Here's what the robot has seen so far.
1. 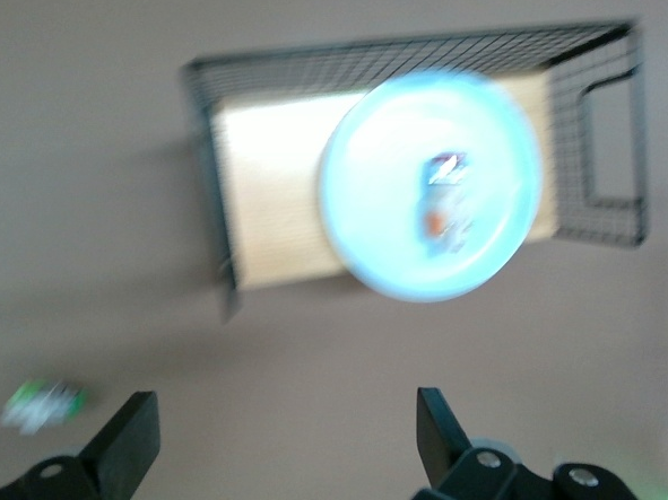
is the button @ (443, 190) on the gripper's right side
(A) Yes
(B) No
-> A
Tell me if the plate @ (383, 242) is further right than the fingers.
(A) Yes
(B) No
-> A
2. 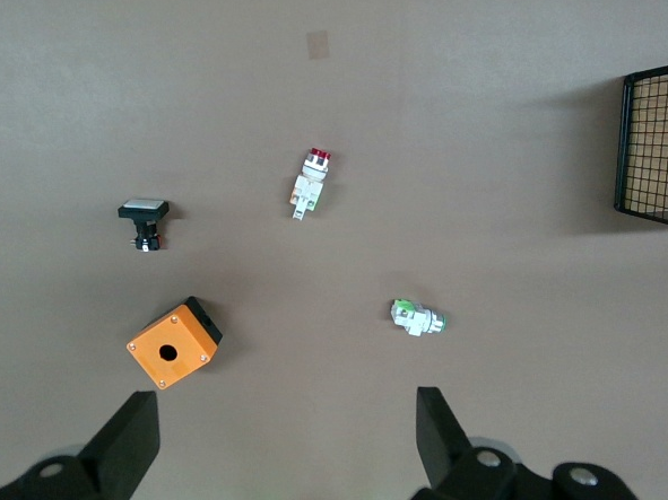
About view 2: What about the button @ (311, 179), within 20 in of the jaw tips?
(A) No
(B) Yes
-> B
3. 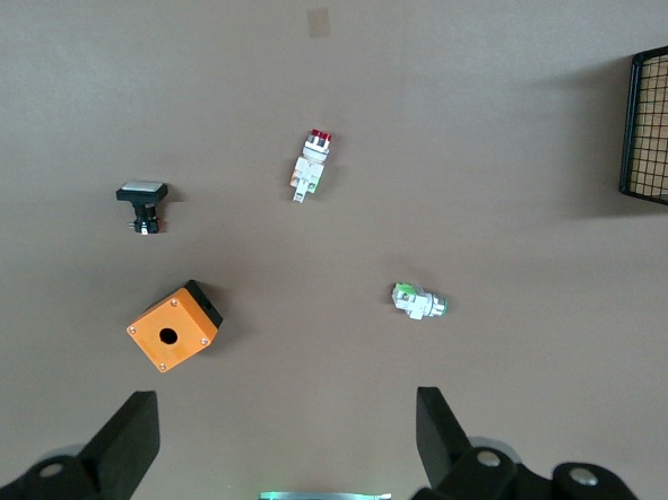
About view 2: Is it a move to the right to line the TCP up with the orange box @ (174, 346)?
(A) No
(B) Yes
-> A
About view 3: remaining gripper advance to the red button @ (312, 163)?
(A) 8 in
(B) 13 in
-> B
